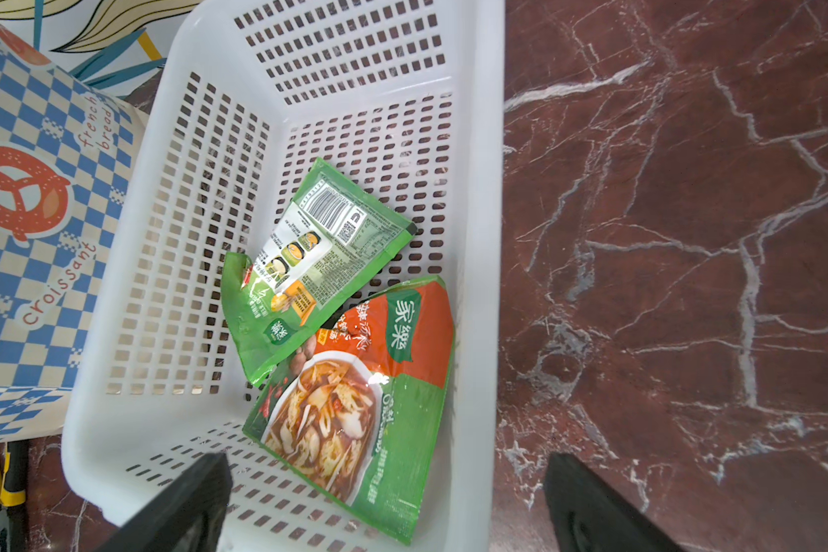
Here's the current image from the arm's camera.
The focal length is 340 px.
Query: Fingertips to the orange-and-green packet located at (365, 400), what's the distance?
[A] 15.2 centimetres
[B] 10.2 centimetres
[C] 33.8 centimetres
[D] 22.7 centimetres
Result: B
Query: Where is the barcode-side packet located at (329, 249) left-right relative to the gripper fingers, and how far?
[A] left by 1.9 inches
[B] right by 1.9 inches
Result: A
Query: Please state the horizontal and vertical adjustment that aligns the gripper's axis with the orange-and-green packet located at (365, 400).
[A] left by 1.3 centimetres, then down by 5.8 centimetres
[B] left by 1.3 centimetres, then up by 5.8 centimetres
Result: A
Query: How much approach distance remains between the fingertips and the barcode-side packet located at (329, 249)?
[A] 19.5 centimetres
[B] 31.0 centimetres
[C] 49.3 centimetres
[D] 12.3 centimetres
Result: A
